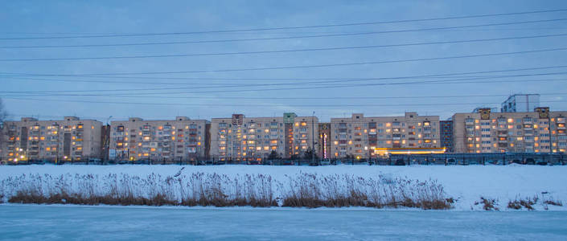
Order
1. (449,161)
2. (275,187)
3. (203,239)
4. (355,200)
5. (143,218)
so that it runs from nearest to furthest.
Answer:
1. (203,239)
2. (143,218)
3. (355,200)
4. (275,187)
5. (449,161)

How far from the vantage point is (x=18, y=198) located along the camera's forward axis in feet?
79.0

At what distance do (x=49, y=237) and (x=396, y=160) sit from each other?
47406mm

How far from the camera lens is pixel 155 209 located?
21406mm

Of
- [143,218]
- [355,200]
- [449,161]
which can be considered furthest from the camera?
[449,161]

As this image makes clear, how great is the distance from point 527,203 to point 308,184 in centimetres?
1224

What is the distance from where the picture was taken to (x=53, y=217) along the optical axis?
17.7 meters

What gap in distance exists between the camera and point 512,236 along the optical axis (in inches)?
522

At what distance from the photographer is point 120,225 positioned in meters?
15.4

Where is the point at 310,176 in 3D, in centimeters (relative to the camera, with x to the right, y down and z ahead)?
(178, 363, 2561)

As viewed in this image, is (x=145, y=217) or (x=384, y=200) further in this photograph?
(x=384, y=200)

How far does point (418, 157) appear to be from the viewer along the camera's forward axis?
68.9m

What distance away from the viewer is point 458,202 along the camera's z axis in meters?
22.6

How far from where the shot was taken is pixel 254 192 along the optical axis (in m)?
23.5

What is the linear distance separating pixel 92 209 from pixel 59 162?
1636 inches

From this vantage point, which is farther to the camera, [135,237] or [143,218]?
[143,218]

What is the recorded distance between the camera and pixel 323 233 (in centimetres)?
1366

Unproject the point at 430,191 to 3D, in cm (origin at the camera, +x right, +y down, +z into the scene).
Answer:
(910, 440, 2438)

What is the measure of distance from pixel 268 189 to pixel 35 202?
14.0 metres

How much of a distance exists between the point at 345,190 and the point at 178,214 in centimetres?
1022

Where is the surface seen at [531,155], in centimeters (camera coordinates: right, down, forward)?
(3493, 493, 5556)

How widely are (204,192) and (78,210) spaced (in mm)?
6802

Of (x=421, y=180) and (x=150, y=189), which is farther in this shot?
(x=421, y=180)
